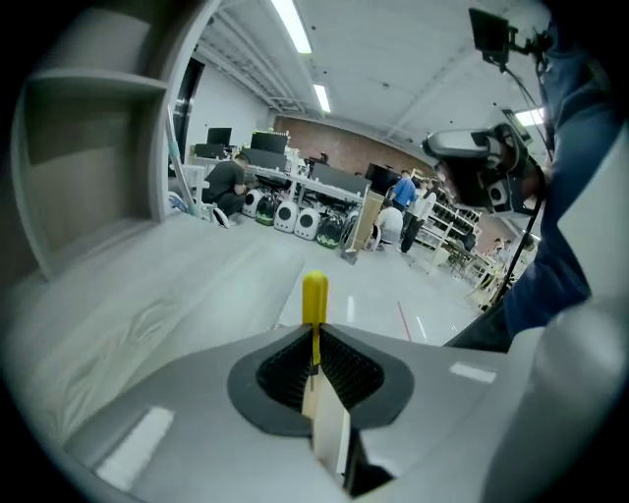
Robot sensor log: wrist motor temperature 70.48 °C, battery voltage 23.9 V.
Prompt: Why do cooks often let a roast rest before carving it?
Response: Resting helps the meat hold on to more of its juices when it is cut.

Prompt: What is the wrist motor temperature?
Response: The wrist motor temperature is 70.48 °C.

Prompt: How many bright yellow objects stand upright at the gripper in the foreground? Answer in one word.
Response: One

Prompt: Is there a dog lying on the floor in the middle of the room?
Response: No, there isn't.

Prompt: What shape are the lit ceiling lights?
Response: Long, thin rectangles

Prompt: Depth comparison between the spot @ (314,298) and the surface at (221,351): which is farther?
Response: the spot @ (314,298)

